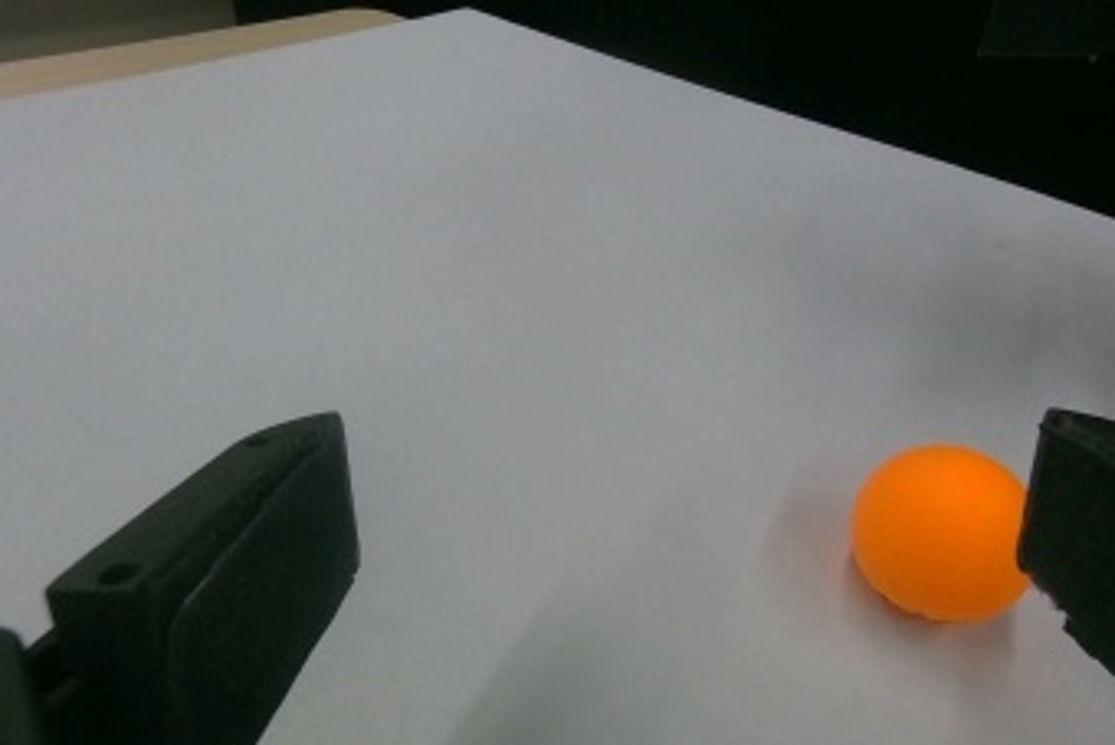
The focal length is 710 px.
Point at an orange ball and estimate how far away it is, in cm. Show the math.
Pixel: (939, 503)
Edge pixels: (941, 447), (941, 618)
Size in pixels = 618 - 447 = 171 px
True size ≈ 3.7 cm
Depth = focal length * true size / size in pixels = 710 * 3.7 / 171 = 15.4 cm
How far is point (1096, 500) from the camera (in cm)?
7.3
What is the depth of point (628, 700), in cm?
14.5
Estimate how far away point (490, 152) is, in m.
0.327
